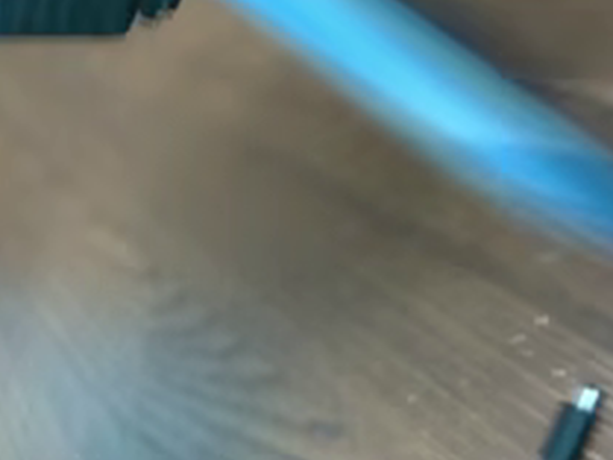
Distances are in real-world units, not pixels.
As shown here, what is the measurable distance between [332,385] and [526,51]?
0.512 ft

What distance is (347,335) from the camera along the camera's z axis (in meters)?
0.419

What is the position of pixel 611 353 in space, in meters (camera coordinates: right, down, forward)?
(0.096, 0.040, 0.334)

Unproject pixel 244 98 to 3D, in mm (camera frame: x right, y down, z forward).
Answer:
(-35, -72, 522)

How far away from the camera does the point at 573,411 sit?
33.3 cm

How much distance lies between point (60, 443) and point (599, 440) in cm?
34.4

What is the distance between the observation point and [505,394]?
35.6 cm

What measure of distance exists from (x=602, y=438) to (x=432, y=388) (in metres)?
0.070

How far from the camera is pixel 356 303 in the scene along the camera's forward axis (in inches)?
16.60

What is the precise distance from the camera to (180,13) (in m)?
0.600

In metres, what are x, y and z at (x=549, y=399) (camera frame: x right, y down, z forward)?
(0.080, 0.058, 0.344)

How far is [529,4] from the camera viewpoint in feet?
1.308

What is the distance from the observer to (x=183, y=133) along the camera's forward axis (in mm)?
558

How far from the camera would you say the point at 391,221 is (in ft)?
1.375

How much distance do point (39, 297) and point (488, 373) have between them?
36.7cm

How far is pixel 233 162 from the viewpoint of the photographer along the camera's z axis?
0.515m
